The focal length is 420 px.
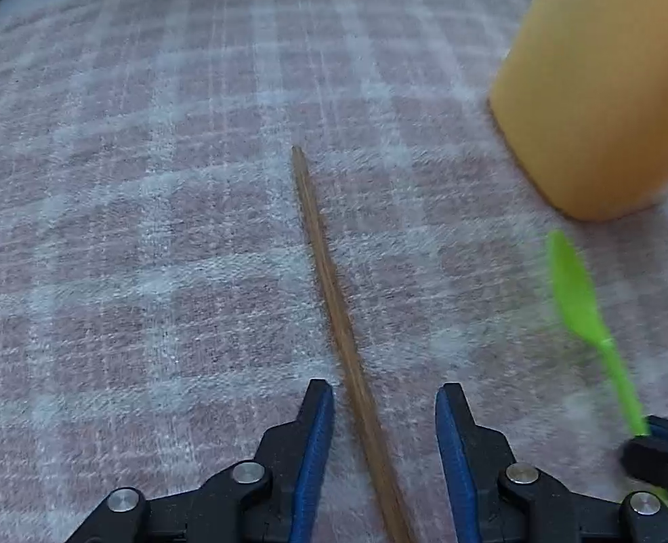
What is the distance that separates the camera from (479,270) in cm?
15.3

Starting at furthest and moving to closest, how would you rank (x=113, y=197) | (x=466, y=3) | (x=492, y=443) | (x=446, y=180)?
(x=466, y=3), (x=446, y=180), (x=113, y=197), (x=492, y=443)

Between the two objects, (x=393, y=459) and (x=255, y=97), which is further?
(x=255, y=97)

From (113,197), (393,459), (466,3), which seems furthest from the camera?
(466,3)

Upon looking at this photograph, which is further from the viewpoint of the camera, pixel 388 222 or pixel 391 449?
pixel 388 222

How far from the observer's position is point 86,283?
0.433 ft

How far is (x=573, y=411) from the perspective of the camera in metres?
0.135

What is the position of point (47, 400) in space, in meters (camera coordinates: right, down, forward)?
(-0.100, 0.042, 0.114)

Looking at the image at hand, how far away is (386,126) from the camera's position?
176 mm

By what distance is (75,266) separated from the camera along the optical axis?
13.4 cm

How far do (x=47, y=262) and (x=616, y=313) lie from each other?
0.780 ft

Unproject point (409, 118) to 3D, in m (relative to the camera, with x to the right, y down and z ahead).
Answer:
(0.033, -0.070, 0.180)

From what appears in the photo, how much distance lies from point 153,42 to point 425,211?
0.550 ft

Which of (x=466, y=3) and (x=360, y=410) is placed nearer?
(x=360, y=410)

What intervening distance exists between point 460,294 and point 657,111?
10.0cm

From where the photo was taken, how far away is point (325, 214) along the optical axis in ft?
0.505

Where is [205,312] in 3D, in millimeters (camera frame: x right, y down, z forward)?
(-43, 13, 134)

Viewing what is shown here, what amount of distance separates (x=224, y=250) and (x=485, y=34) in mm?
210

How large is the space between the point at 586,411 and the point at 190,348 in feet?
0.485

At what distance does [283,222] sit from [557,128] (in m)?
0.116

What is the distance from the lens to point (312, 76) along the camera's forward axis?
18.3cm

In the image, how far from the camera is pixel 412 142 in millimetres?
174

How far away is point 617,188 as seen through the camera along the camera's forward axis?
141mm
